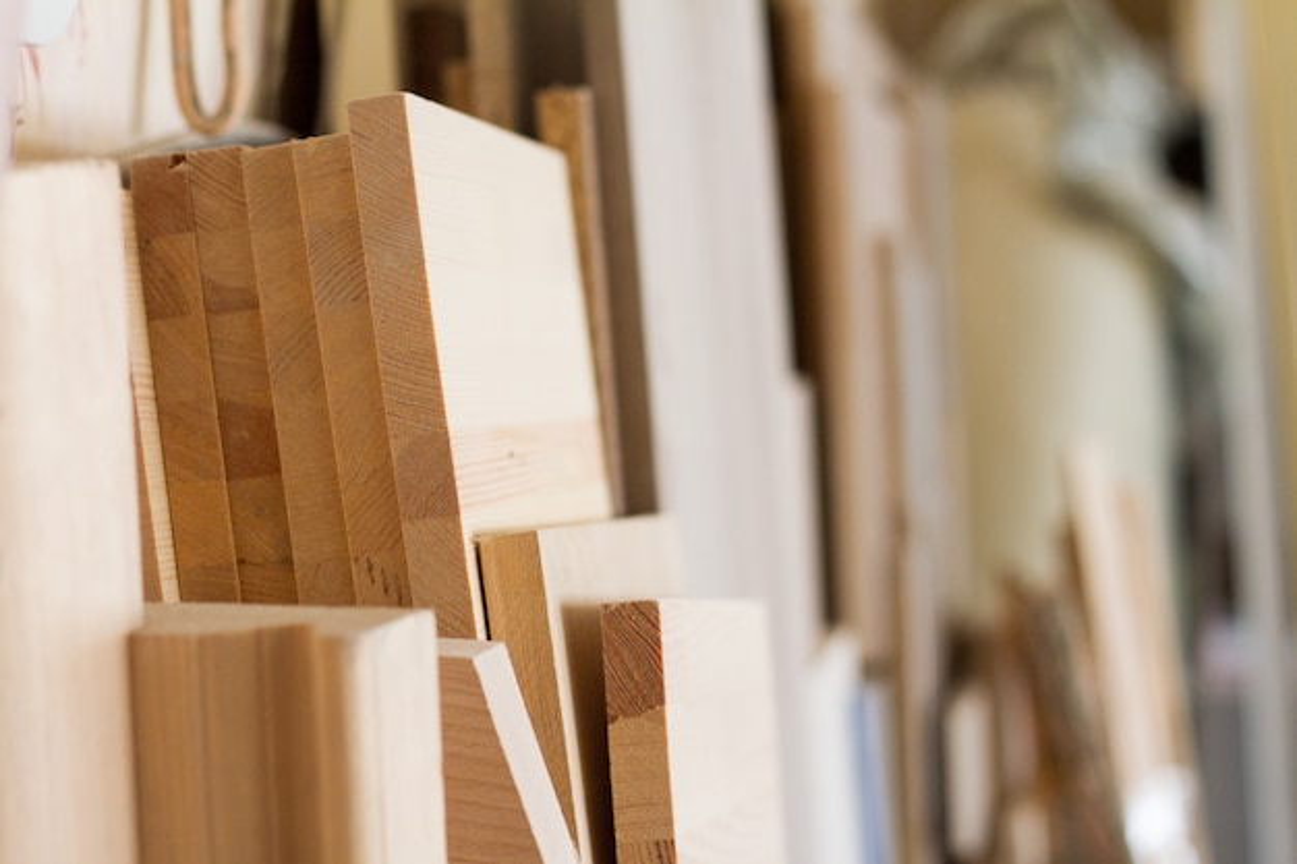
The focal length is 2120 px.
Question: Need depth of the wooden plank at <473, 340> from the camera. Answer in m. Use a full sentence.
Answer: The camera's distance to the wooden plank at <473, 340> comes out to 0.970 metres.

